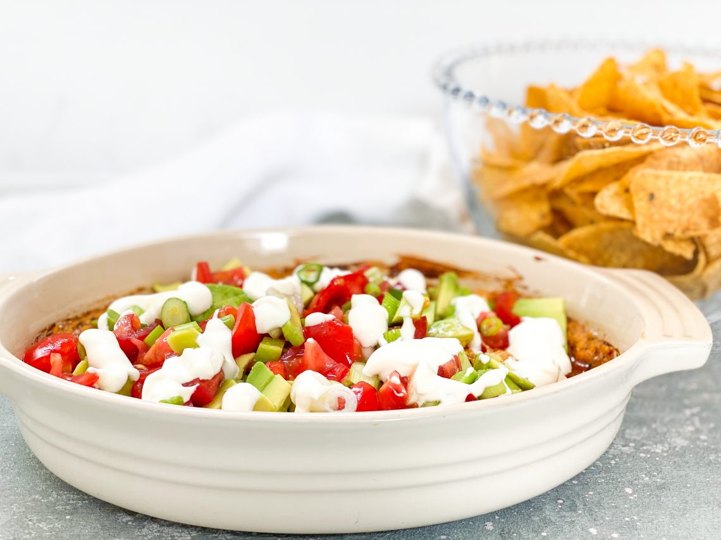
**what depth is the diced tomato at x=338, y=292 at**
Around 52.2 cm.

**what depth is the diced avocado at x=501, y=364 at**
Around 47.9 cm.

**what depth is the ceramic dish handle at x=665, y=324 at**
Around 48.2 cm.

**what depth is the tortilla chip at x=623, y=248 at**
Around 59.1 cm.

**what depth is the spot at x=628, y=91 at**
Around 57.9 cm.

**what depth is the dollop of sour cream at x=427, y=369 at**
Around 44.4 cm.

